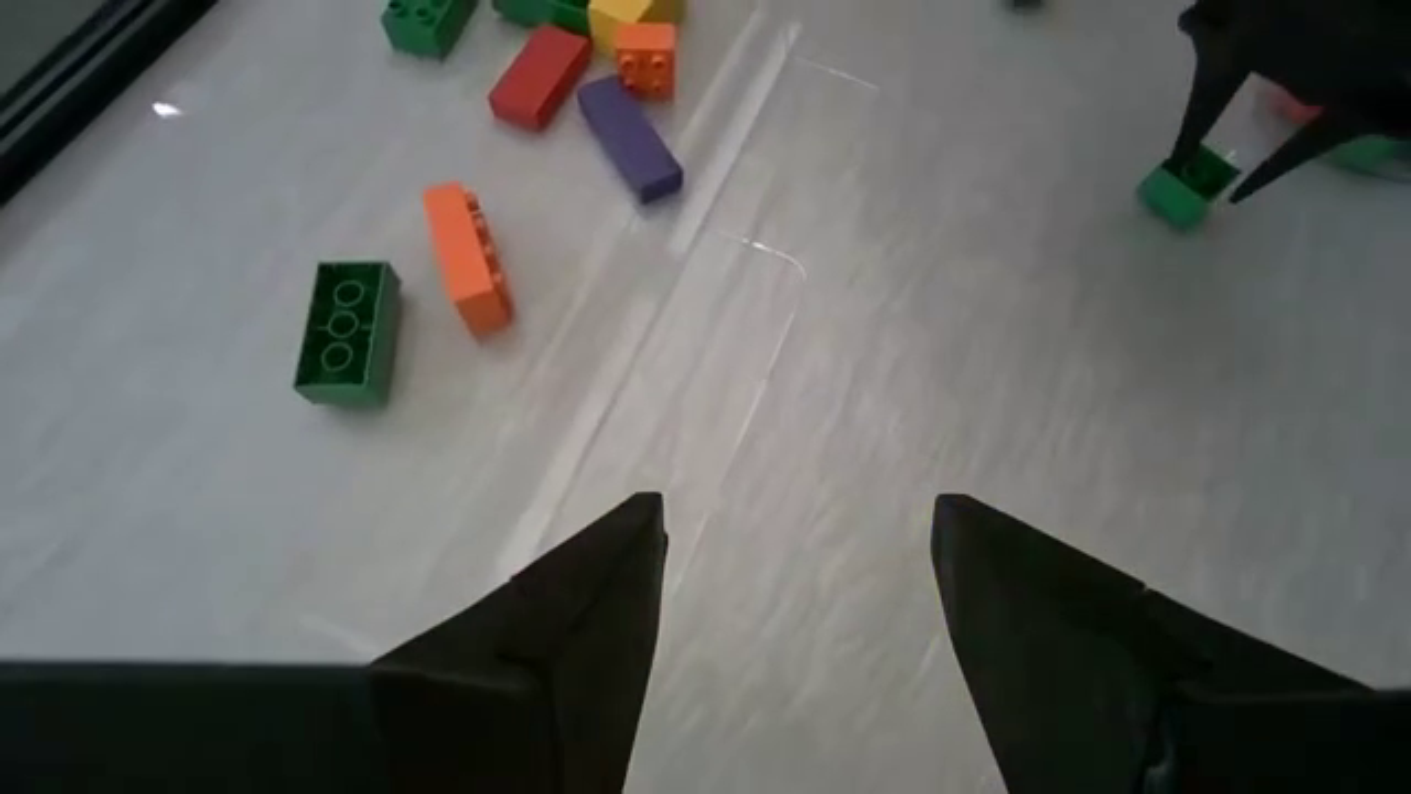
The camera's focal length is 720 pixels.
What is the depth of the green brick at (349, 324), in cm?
33.3
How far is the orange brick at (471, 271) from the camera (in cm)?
33.5
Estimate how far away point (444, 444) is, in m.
0.32
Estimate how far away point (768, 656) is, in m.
0.29
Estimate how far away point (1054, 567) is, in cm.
7.7
